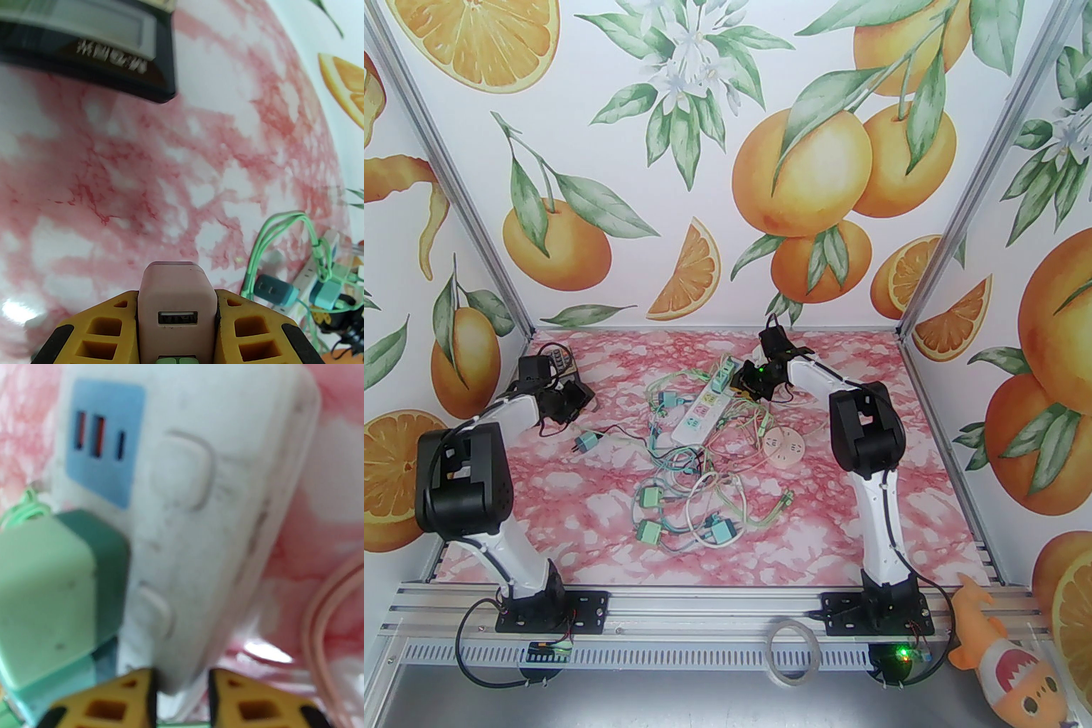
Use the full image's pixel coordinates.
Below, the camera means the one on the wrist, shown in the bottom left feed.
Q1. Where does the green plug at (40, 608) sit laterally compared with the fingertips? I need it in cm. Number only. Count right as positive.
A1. -3.7

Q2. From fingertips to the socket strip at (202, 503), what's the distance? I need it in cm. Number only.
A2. 6.4

